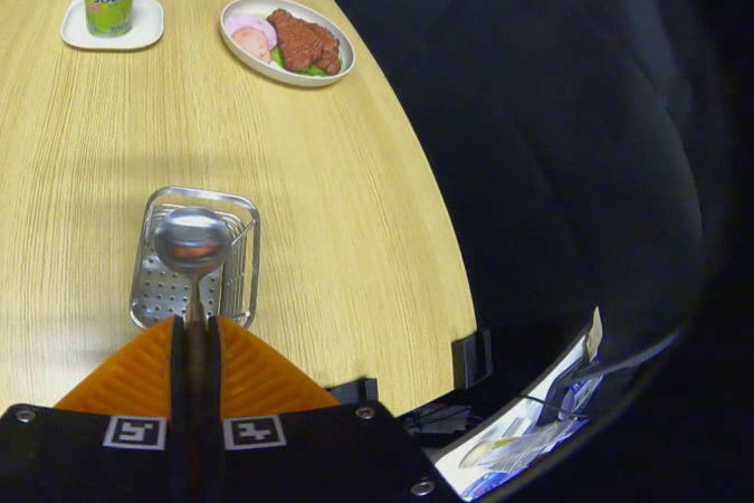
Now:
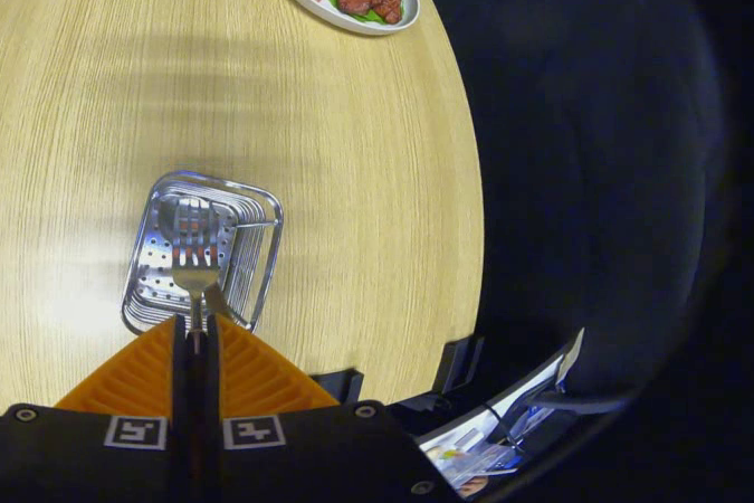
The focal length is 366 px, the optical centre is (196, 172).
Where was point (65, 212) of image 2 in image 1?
[66, 255]
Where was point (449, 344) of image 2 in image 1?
[455, 343]
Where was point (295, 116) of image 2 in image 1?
[260, 160]
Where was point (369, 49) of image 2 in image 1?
[316, 99]
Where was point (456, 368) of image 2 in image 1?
[471, 364]
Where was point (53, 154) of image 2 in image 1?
[52, 205]
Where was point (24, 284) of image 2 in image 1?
[30, 323]
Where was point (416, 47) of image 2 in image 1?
[358, 91]
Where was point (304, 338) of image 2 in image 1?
[307, 351]
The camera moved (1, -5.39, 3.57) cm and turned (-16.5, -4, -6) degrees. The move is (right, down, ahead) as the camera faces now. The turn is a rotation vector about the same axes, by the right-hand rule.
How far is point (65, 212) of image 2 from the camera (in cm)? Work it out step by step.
Match in image 1: (66, 255)
Lens distortion: too large to triangulate
Depth ≈ 27.5 cm
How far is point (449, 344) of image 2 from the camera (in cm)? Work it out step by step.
Match in image 1: (455, 343)
Lens distortion: too large to triangulate
Depth ≈ 27.5 cm
